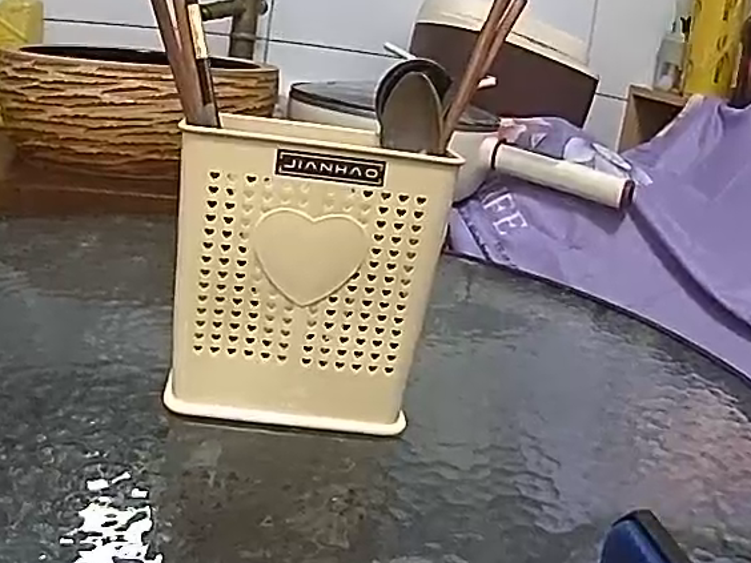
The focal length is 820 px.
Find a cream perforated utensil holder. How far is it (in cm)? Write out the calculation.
Location: (310, 237)
Opposite edges: (175, 261), (430, 288)
Size in the image = √((430 - 175)² + (288 - 261)²) = 256 px
Real size ≈ 13.1 cm
Distance = focal length · real size / size in the image = 820 · 13.1 / 256 = 42.0 cm
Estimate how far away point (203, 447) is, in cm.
41.0
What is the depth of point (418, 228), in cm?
40.7
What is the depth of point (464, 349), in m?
0.59
